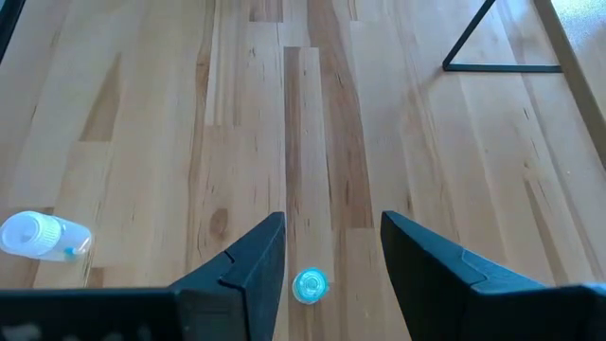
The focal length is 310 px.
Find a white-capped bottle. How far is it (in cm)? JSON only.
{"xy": [43, 237], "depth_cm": 22.8}
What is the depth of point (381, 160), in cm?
34.0
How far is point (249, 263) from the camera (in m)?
0.068
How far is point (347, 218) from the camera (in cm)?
31.3
